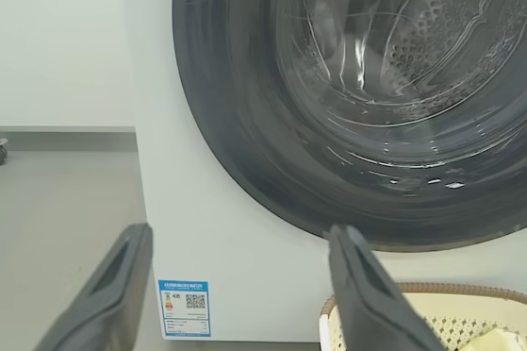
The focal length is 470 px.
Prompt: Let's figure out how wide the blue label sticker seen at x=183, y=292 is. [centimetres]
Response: approximately 6.5 centimetres

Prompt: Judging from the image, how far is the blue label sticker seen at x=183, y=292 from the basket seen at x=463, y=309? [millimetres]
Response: approximately 358 millimetres

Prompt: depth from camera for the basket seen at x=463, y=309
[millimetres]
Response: approximately 587 millimetres

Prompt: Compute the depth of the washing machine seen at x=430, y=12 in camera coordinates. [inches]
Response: approximately 18.9 inches

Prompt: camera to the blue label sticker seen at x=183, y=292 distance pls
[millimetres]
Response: approximately 605 millimetres

